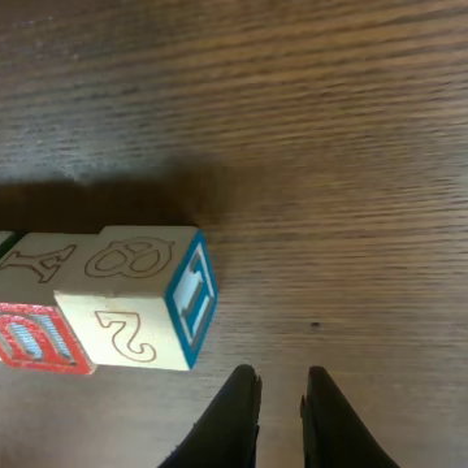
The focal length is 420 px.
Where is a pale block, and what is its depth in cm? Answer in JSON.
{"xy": [135, 291], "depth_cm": 10.2}
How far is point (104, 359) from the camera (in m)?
0.12
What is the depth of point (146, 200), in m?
0.12
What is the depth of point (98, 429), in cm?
21.6
